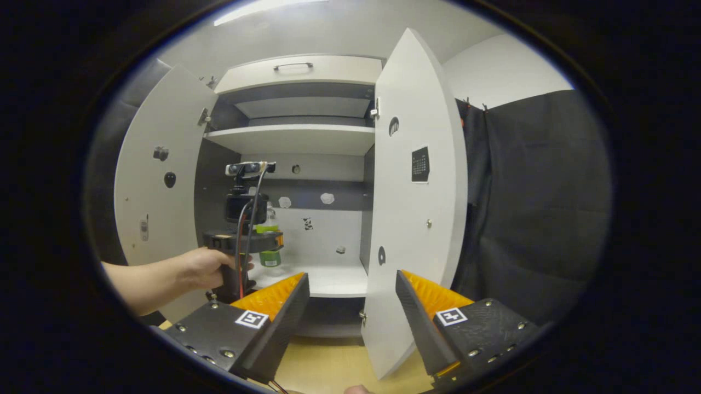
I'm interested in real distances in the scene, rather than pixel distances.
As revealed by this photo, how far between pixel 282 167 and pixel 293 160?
52mm

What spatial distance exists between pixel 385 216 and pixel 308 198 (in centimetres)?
41.9

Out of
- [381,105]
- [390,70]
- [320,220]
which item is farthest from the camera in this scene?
[320,220]

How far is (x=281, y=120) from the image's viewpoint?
596 mm

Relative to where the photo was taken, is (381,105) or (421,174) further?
(381,105)

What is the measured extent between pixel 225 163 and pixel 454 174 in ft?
2.066

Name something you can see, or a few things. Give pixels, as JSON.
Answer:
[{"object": "handle", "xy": [293, 65]}, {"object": "bottle", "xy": [269, 257]}]

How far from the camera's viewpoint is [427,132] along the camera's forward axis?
157 millimetres

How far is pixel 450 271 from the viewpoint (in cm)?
12.2

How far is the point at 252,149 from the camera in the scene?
0.535 metres

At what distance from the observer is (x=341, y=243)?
66.9cm

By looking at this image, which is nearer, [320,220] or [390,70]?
[390,70]

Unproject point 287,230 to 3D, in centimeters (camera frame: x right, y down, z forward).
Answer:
(-24.7, 12.9, 64.1)

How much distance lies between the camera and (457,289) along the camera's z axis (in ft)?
2.858

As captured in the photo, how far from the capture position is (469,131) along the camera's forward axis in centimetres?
80.4

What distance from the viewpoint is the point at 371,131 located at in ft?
1.299

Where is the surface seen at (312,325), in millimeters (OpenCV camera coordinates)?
(-138, 506, 467)

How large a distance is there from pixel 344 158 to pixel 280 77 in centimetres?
41.3
